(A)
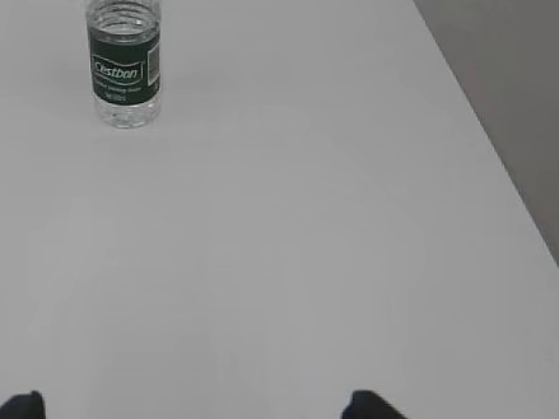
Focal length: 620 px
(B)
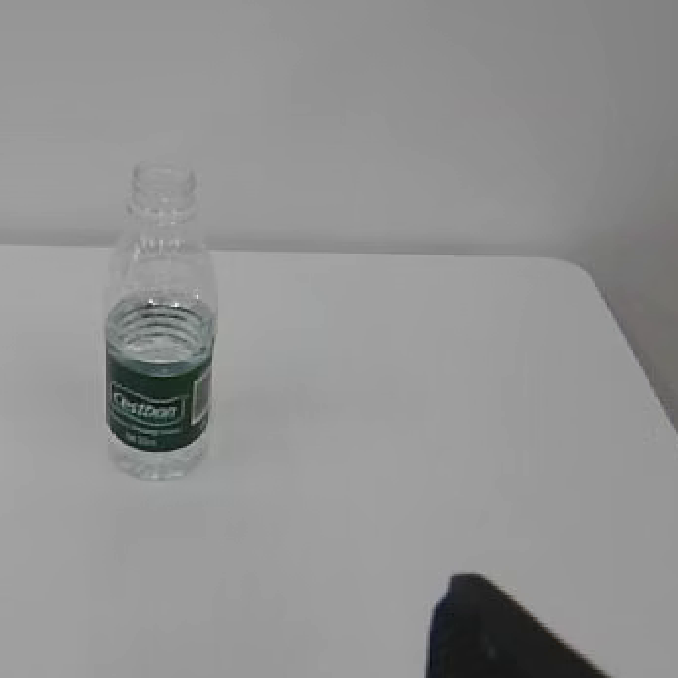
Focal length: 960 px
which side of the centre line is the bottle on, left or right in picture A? left
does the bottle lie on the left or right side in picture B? left
